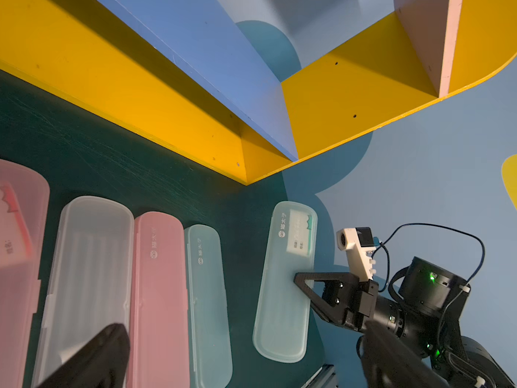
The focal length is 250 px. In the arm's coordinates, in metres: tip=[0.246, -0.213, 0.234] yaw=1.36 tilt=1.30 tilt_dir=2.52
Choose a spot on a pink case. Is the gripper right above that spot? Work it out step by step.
Pink case: at (158, 368)
Where the gripper would land: (26, 351)
Error right in the picture ≈ 0.131 m
Error up in the picture ≈ -0.009 m
Picture right, in the arm's axes = (cos(yaw), sin(yaw)) = (cos(1.36), sin(1.36)) = (0.209, 0.978)
Picture up, in the arm's axes = (-sin(yaw), cos(yaw)) = (-0.978, 0.209)
Move = error right · picture right + error up · picture up = 0.131 · (0.209, 0.978) + (-0.009) · (-0.978, 0.209) = (0.036, 0.126) m
Target = tip + move = (0.246, -0.213) + (0.036, 0.126) = (0.282, -0.087) m
Length of the move = √(0.036² + 0.126²) = 0.131 m
Lined up (within 0.02 m)? 0.131 ≥ 0.02, so no
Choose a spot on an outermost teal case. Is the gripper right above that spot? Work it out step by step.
Outermost teal case: at (210, 337)
Where the gripper would land: (26, 351)
Error right in the picture ≈ 0.211 m
Error up in the picture ≈ 0.026 m
Picture right, in the arm's axes = (cos(yaw), sin(yaw)) = (cos(1.36), sin(1.36)) = (0.209, 0.978)
Picture up, in the arm's axes = (-sin(yaw), cos(yaw)) = (-0.978, 0.209)
Move = error right · picture right + error up · picture up = 0.211 · (0.209, 0.978) + 0.026 · (-0.978, 0.209) = (0.019, 0.212) m
Target = tip + move = (0.246, -0.213) + (0.019, 0.212) = (0.265, -0.001) m
Length of the move = √(0.019² + 0.212²) = 0.213 m
Lined up (within 0.02 m)? 0.213 ≥ 0.02, so no
